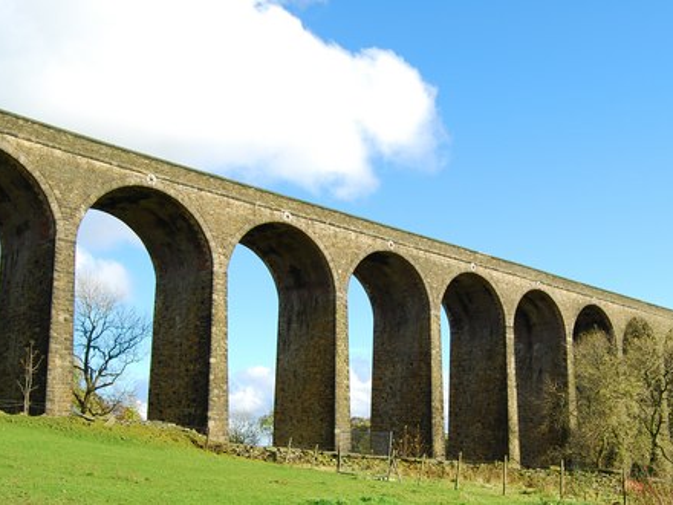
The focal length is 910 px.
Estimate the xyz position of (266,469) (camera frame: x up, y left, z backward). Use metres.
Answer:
(-5.83, 1.87, -24.62)

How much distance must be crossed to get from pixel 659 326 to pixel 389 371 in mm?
19683

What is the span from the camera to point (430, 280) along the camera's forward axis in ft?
127

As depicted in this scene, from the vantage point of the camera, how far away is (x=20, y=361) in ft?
86.8

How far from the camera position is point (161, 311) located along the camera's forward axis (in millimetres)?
31926

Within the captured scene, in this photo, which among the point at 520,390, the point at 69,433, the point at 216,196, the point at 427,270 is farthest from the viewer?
the point at 520,390

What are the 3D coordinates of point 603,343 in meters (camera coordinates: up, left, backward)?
(-4.56, -13.38, -45.34)

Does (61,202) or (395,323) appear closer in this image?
(61,202)

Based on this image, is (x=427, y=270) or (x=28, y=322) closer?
(x=28, y=322)

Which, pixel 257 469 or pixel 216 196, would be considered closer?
pixel 257 469

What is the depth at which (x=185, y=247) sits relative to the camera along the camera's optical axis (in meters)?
30.9

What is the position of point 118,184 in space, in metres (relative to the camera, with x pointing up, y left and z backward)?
(2.10, 6.74, -28.38)

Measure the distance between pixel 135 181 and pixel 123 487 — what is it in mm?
13533

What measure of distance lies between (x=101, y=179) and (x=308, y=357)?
11.3 meters

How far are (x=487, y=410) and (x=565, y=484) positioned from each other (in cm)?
966

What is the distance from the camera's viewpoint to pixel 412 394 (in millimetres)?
38334

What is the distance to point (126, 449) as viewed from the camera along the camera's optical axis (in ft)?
78.0

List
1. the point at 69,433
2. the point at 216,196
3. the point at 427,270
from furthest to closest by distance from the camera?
the point at 427,270 → the point at 216,196 → the point at 69,433

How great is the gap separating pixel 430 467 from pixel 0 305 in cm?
1520

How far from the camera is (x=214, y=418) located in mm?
28801

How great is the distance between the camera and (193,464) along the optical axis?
2260cm

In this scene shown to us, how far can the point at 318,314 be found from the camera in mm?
35125

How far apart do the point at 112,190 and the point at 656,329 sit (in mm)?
34145
